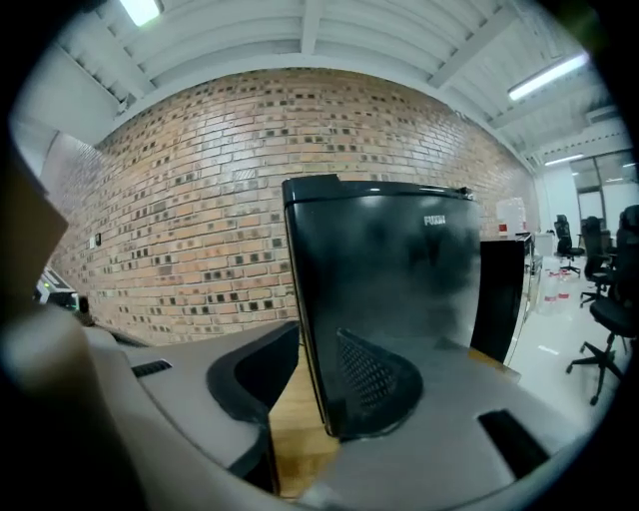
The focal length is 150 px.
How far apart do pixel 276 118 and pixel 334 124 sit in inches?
13.83

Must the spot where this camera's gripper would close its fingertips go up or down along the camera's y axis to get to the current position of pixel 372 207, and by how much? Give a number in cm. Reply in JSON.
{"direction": "up", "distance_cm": 10.5}

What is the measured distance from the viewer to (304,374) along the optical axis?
1.334 ft

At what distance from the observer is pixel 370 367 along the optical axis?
6.7 cm

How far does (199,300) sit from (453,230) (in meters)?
1.04

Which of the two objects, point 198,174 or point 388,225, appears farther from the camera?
point 198,174

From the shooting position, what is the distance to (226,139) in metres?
0.67

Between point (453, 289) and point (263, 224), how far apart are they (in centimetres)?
74.4

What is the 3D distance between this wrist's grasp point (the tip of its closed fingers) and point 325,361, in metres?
0.12

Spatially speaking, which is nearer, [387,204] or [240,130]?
[387,204]

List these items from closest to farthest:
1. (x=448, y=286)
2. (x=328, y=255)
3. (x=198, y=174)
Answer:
(x=328, y=255) < (x=448, y=286) < (x=198, y=174)

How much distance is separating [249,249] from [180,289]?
485 mm

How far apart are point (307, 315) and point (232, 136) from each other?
3.265 feet

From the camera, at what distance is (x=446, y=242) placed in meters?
0.20

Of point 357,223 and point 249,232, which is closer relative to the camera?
point 357,223

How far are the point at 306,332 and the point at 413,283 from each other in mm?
162

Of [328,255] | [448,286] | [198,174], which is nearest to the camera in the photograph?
[328,255]

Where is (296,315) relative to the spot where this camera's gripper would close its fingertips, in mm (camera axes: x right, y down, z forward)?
(-94, 297, 645)

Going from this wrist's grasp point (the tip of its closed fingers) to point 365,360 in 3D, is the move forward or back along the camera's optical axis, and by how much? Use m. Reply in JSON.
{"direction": "back", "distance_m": 0.034}

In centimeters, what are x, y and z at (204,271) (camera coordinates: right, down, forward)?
(-58.0, 12.0, 68.3)

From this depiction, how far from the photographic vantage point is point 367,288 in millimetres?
179

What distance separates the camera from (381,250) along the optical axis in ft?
0.59

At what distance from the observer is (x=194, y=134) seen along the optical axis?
0.64 meters

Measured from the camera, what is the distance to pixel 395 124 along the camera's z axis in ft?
2.67

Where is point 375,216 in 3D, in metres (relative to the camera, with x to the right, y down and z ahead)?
(0.074, -0.041, 0.176)

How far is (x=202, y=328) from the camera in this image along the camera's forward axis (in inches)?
26.86

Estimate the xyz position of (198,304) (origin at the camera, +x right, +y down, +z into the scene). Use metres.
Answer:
(-0.640, 0.306, 0.679)
